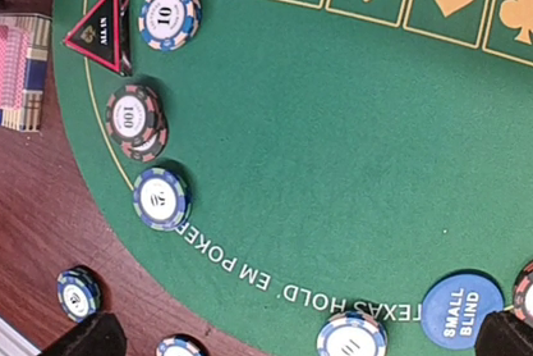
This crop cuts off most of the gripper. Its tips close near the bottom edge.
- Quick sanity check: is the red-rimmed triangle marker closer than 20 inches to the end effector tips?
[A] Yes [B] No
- A
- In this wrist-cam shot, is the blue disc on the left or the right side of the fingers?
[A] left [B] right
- B
